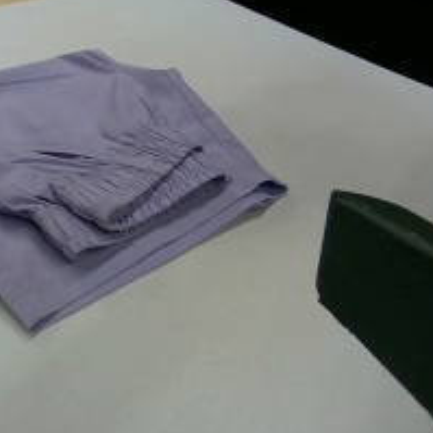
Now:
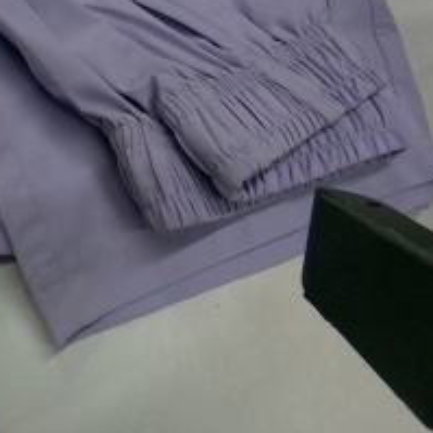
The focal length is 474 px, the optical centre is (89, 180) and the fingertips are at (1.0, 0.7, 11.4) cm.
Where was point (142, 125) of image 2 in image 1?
[49, 208]
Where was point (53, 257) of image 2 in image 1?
[15, 286]
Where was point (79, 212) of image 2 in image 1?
[27, 262]
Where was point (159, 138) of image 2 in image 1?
[62, 212]
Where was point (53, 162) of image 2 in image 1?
[7, 242]
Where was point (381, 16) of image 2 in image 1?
[200, 110]
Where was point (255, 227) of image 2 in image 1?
[142, 246]
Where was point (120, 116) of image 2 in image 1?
[35, 206]
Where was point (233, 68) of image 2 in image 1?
[100, 166]
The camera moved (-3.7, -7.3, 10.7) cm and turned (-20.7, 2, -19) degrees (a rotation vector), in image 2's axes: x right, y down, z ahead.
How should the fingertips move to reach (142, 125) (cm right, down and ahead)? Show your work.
Match in image 1: (49, 208)
Lens distortion: small
Without the rotation = (49, 208) rotated by (20.7, -2, 19) degrees = (52, 17)
Disparity in y = 17 − 125 = -108 px
Pixels from centre = 17 − 180 = -163 px
Depth = (focal length × move down − pixels from centre × move ahead) / disparity = (474 × (-7.3) − (-163) × 10.7) / (-108) = (-3460.2 − (-1744.1)) / (-108) = -1716.1 / (-108) = 15.9 cm
Right of the camera = (x − centre x) × depth / focal length = (142 − 89) × 15.9 / 474 = 1.8 cm
Down from the camera = (y − centre y) × depth / focal length = (125 − 180) × 15.9 / 474 = -1.8 cm
Offset = (right, down, depth) − fingertips = (1.8, -1.8, 15.9) − (1.0, 0.7, 11.4) = (0.8, -2.5, 4.5) cm
Would closing now pinch that exact spot? no
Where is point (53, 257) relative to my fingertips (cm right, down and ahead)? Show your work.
Match in image 1: (15, 286)
Lens distortion: small
Without the rotation = (15, 286) rotated by (20.7, -2, 19) degrees = (-4, 83)
Disparity in y = 83 − 257 = -174 px
Pixels from centre = 83 − 180 = -97 px
Depth = (focal length × move down − pixels from centre × move ahead) / disparity = (474 × (-7.3) − (-97) × 10.7) / (-174) = (-3460.2 − (-1037.9)) / (-174) = -2422.3 / (-174) = 13.9 cm
Right of the camera = (x − centre x) × depth / focal length = (53 − 89) × 13.9 / 474 = -1.1 cm
Down from the camera = (y − centre y) × depth / focal length = (257 − 180) × 13.9 / 474 = 2.3 cm
Offset = (right, down, depth) − fingertips = (-1.1, 2.3, 13.9) − (1.0, 0.7, 11.4) = (-2.1, 1.6, 2.5) cm
Would closing now pinch that exact spot? no
